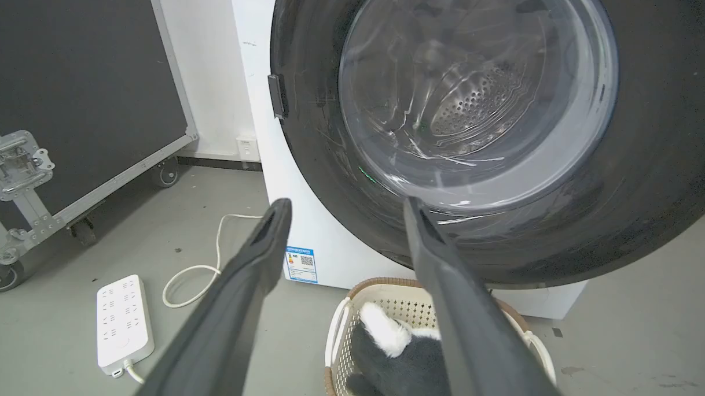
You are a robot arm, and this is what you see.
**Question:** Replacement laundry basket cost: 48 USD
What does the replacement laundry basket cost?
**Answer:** 48 USD

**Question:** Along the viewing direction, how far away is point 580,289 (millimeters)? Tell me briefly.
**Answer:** I'd say 520 mm.

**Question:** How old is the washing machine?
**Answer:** The photo can't show how old the washing machine is.

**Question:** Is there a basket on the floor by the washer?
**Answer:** Yes, there is.

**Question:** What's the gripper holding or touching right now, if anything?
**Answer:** Nothing, it looks empty.

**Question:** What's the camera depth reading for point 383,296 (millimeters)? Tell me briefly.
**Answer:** Approximately 533 mm.

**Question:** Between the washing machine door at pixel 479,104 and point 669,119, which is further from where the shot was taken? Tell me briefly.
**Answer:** The more distant is the washing machine door at pixel 479,104.

